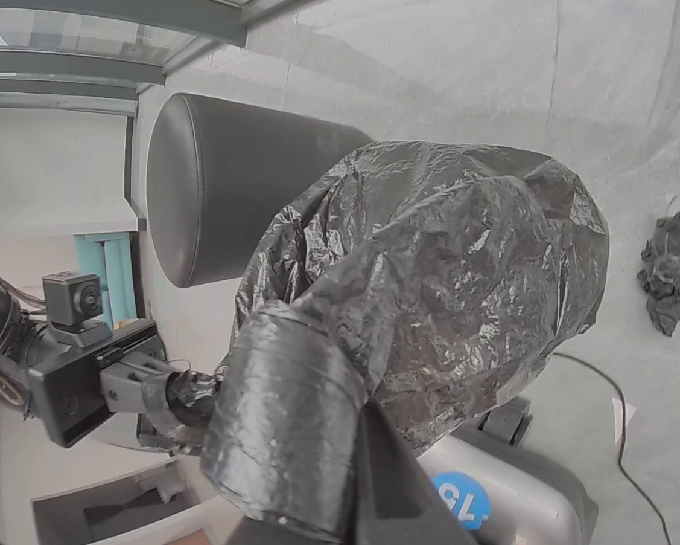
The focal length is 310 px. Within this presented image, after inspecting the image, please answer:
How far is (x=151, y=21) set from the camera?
2.590 feet

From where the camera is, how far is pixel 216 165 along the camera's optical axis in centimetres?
37.6

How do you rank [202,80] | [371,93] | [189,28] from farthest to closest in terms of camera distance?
[202,80] → [189,28] → [371,93]

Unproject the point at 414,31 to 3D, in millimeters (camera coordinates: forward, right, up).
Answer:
(561, 167, 528)

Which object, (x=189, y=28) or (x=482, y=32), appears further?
(x=189, y=28)

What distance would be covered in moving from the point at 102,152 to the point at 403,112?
3525 millimetres

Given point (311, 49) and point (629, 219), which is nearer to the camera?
point (629, 219)

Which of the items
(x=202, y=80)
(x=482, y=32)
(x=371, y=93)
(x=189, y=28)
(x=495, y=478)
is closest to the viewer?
(x=495, y=478)

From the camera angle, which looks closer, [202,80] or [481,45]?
[481,45]

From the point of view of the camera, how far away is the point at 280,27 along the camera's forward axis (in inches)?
34.87

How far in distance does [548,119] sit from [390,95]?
0.353m

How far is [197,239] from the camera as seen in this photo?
0.396 m

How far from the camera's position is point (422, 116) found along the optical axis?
59.5 cm

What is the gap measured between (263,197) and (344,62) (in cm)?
54.0

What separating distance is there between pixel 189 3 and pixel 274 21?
34.7 centimetres

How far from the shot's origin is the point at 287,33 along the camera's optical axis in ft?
2.838

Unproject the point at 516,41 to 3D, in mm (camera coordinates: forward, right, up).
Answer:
(426, 324, 407)

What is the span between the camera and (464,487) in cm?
37.7

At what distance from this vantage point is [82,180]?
262.5cm

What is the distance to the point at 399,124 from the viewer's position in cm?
63.8

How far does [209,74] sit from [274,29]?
634 mm

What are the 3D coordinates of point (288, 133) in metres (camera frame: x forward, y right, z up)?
(0.459, -0.082, 0.217)

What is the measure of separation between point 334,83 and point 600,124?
646mm
